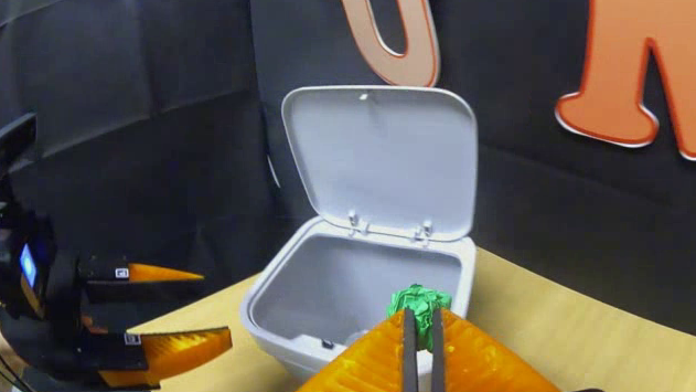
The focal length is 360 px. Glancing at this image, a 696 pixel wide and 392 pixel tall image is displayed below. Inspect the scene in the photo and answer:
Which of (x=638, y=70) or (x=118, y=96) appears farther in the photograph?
(x=118, y=96)

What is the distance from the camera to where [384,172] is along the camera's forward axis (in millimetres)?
391

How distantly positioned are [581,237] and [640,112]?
0.27 m

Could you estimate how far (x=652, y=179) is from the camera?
34.9 centimetres

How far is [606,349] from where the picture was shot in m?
0.44

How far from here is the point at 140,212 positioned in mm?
1083

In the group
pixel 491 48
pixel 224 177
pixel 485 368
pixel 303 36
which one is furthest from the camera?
pixel 224 177

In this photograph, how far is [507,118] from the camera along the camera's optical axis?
450 mm

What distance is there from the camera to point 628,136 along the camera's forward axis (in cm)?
32.5

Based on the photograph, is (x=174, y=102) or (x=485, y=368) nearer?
(x=485, y=368)

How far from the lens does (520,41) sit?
0.38m

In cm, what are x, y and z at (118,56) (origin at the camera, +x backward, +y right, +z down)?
(-75.8, -65.3, -39.6)

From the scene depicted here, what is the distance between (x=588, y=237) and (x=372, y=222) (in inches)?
13.81

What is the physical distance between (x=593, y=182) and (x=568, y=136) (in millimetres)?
88

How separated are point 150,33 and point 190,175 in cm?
49.5

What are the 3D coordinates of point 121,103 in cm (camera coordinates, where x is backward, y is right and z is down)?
(-81.5, -64.3, -26.3)

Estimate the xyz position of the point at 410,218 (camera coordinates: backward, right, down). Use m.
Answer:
(-0.419, 0.074, 0.030)

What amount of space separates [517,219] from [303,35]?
66.3 cm

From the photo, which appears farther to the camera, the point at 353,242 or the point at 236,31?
the point at 236,31

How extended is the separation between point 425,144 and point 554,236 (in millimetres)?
338

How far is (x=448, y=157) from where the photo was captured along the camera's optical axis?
34.2 centimetres

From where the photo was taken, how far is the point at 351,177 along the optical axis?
1.360 ft

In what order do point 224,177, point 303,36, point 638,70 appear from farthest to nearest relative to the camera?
point 224,177, point 303,36, point 638,70
